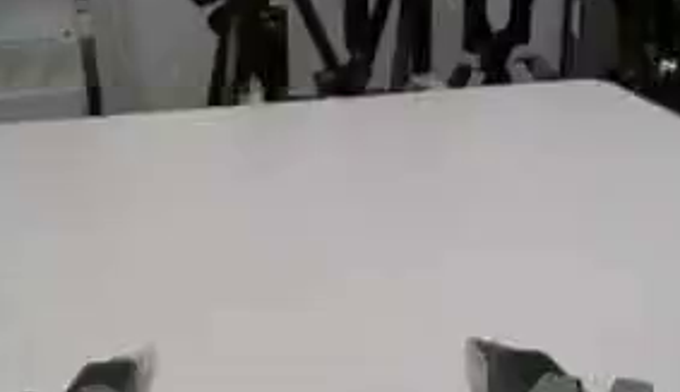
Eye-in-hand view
[request] Need to know if the spot at (616, 251) is further from the camera than the spot at (260, 1).
[reply] no
[request] Is the spot at (15, 104) further back in the scene than the spot at (452, 164)?
[reply] yes
[request] the depth at the spot at (529, 109) in cm?
[reply] 65.9cm
[request] How far is the spot at (402, 25) from where the picture was taken in cm?
[reply] 124.6cm
[request] How far away does the spot at (159, 265) sit from the point where this was shot in cm?
[reply] 41.3cm
[request] What is the direct line distance between the spot at (260, 1) and the spot at (616, 251) in cm?
[reply] 77.9cm
